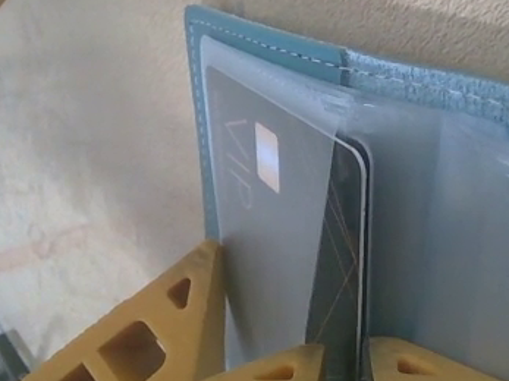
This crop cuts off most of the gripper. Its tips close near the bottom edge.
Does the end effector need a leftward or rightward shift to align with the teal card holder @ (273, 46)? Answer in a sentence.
To grasp the teal card holder @ (273, 46), the jaws have to slide left.
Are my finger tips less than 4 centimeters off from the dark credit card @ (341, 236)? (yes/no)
Yes.
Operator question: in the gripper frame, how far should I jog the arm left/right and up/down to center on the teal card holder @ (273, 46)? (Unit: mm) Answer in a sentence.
The in-plane displacement from the gripper axis to the teal card holder @ (273, 46) amounts to 14 millimeters left and 43 millimeters up.
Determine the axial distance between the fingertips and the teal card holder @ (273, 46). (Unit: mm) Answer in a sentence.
The approach-axis offset between the TCP and the teal card holder @ (273, 46) is 35 millimeters.
